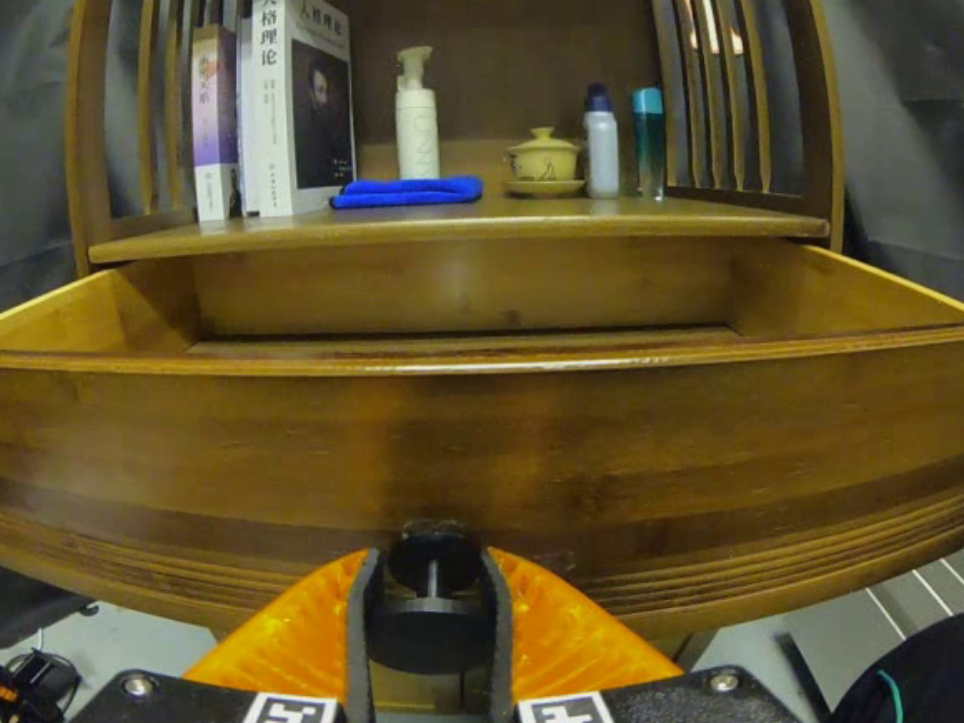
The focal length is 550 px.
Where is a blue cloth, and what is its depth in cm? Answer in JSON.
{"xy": [408, 192], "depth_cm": 51.3}
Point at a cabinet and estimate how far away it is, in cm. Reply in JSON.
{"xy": [447, 42], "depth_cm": 59.7}
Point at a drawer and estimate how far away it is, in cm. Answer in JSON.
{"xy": [467, 443], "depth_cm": 14.2}
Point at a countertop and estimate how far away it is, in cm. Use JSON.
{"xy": [516, 224], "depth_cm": 32.3}
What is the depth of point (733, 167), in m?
0.44
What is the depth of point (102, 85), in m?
0.32
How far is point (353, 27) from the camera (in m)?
0.59
